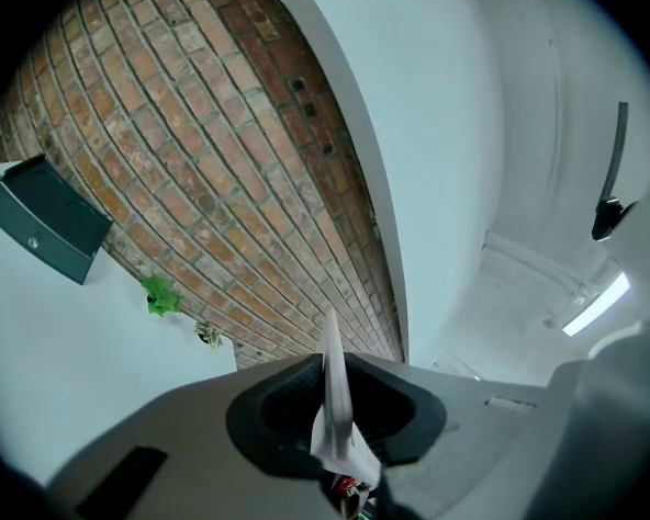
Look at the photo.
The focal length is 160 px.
Which has the lower depth value, the spot at (450, 262) or the spot at (475, 279)? spot at (450, 262)
closest to cam between the spot at (354, 327) and the spot at (306, 121)? spot at (306, 121)
From the camera's point of view, is the spot at (217, 275) or the spot at (460, 261) farther away? spot at (460, 261)
Say the depth of the spot at (460, 198). I need it in metres. Digits only. 0.690
Determine the distance from the spot at (475, 279) to the spot at (217, 275). I need it in metres. Digits only. 3.167
What's the length of the vector from the spot at (460, 261) to the spot at (306, 121) in metres? Digits only. 1.429
